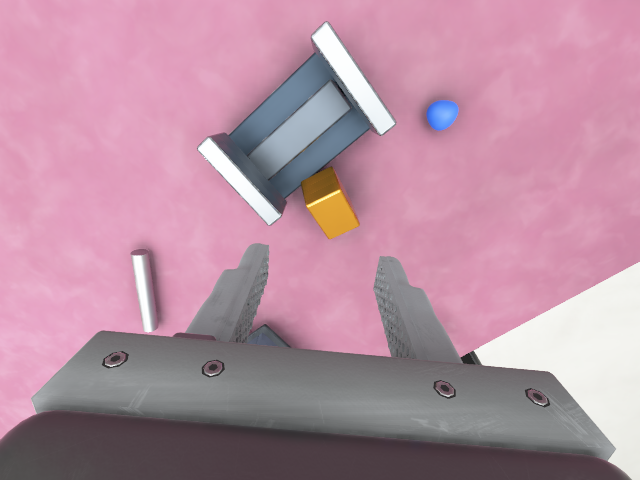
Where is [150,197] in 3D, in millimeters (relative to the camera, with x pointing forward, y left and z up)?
(378, 206, 52)

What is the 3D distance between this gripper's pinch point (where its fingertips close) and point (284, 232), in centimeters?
23.6

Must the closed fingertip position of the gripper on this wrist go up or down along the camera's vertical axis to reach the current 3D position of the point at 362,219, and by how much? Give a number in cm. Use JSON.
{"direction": "up", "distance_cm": 3.9}

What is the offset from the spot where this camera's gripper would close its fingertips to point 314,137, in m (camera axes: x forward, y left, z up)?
(0.155, 0.007, 0.119)

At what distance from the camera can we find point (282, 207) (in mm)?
309

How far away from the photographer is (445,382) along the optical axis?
0.070 meters

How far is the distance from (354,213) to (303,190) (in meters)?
0.060

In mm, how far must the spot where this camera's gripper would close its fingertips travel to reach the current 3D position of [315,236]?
232

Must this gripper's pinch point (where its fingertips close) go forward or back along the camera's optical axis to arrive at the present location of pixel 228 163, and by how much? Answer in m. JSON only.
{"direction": "forward", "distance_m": 0.111}

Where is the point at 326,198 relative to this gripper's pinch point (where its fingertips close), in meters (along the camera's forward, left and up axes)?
(0.144, -0.005, 0.055)

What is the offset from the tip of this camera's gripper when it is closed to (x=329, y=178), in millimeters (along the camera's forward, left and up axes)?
(157, -8, 78)

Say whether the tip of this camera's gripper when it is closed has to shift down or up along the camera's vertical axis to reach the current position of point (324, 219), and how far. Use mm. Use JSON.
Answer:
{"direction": "up", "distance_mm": 36}

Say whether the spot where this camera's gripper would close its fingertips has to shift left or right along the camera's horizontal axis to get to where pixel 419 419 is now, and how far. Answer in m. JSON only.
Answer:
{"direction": "right", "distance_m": 0.018}

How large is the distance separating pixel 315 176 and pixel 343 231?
6.7cm

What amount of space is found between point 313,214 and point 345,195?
0.126 feet

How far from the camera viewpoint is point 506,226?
385 millimetres

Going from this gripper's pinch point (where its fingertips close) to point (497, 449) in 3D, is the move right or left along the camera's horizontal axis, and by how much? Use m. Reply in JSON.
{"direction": "right", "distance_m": 0.031}

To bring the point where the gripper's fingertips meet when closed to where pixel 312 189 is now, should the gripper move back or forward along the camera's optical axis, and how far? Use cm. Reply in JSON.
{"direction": "forward", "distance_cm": 15.9}

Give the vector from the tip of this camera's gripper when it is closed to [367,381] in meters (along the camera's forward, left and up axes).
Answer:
(-0.096, -0.009, -0.017)

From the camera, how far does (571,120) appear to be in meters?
0.335
